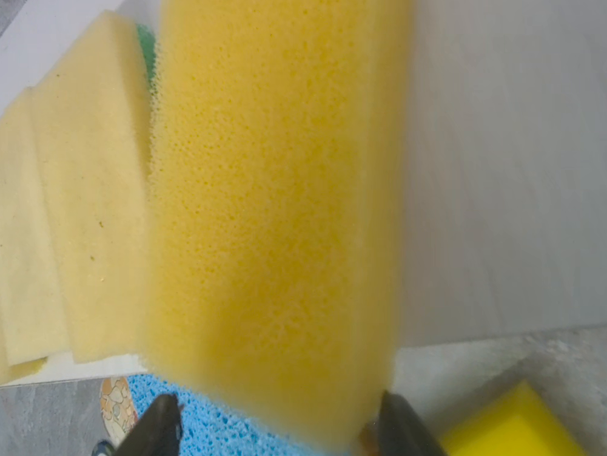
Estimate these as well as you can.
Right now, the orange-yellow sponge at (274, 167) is 5 cm from the gripper tips.
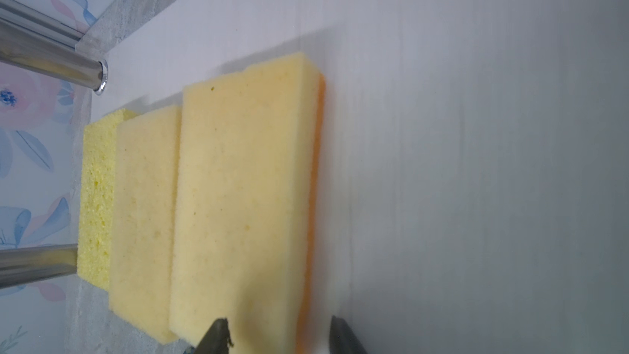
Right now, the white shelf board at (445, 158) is 8 cm from the gripper tips.
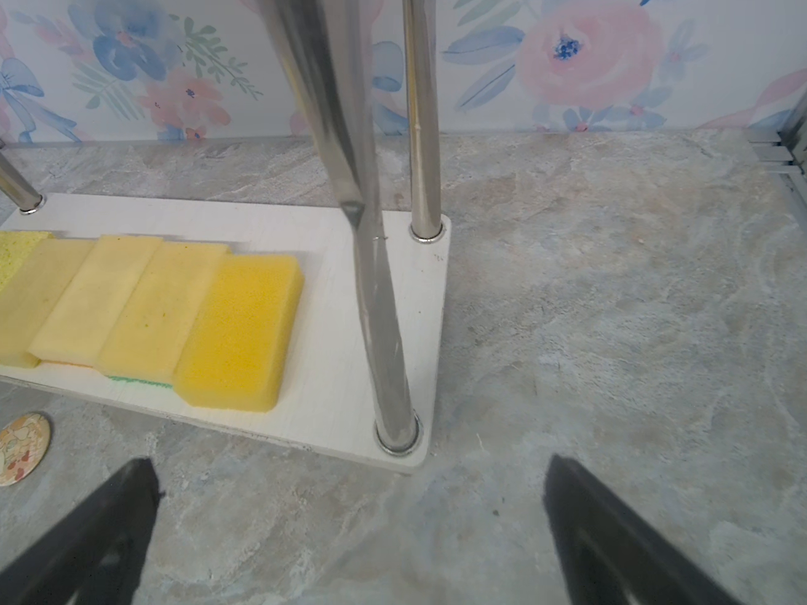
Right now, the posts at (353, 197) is 6 cm from the gripper tips.
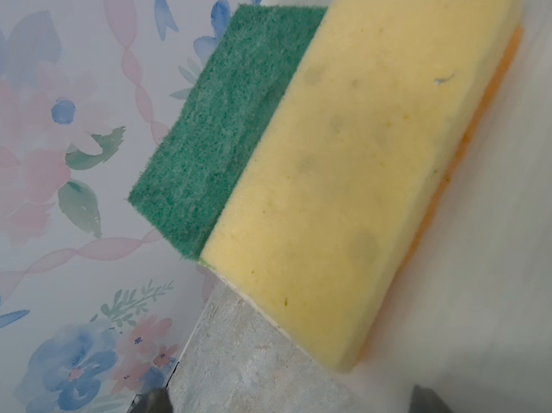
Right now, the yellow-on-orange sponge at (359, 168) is 7 cm from the gripper tips.
